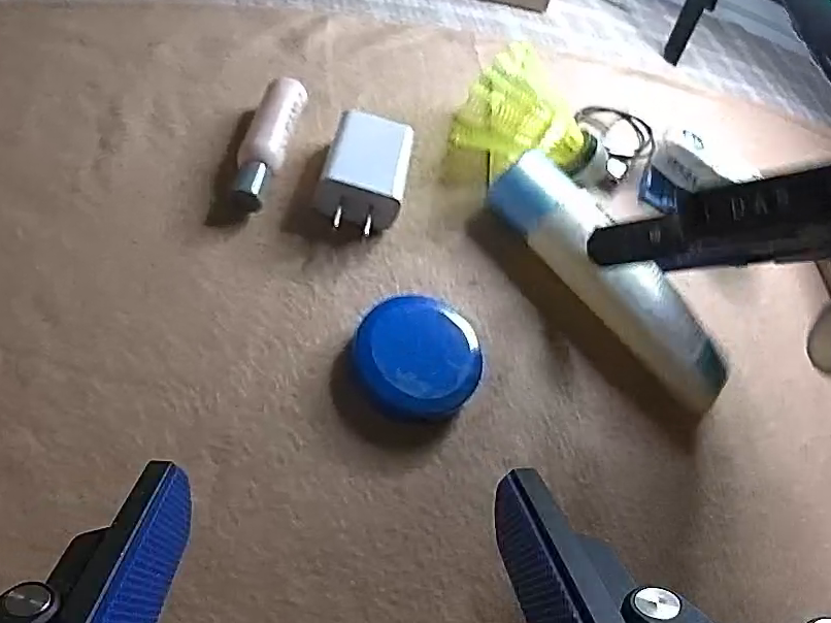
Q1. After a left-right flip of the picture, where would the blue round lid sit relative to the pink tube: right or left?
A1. Left

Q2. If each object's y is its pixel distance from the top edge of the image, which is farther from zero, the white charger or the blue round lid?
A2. The blue round lid

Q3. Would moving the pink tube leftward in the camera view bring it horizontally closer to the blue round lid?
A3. No

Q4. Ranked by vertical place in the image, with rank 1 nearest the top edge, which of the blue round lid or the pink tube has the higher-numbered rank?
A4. The blue round lid

